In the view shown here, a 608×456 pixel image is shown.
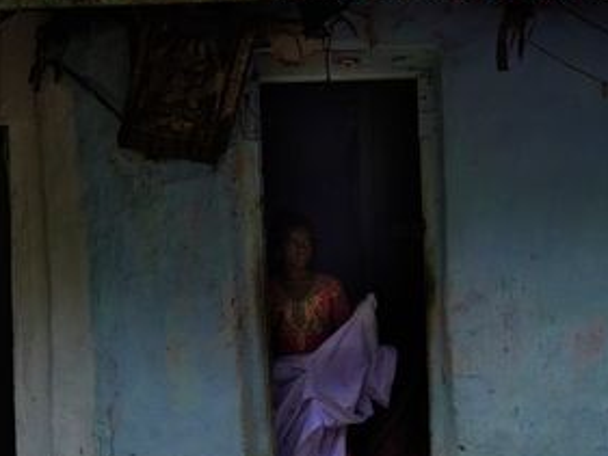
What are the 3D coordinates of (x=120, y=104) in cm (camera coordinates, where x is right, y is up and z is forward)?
(-82, 56, 506)

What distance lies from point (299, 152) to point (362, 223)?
578 mm

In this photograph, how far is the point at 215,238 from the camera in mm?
5014

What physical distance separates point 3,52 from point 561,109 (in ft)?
8.52

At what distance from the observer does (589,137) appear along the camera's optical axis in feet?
15.7

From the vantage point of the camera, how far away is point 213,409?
504 centimetres

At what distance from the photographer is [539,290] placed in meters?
4.83

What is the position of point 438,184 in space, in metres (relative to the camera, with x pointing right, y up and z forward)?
(0.64, 0.21, 4.96)

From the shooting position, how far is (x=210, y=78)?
191 inches

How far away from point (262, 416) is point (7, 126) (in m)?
1.81

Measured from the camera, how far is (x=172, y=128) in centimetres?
493

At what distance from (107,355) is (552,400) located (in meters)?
2.11

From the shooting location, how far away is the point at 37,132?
17.0ft

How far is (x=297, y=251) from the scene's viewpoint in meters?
5.37

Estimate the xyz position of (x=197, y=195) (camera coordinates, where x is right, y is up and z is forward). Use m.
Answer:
(-0.47, 0.15, 5.02)

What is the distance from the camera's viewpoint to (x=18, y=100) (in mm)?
5190

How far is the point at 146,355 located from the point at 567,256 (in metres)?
2.03

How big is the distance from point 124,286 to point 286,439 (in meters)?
1.11
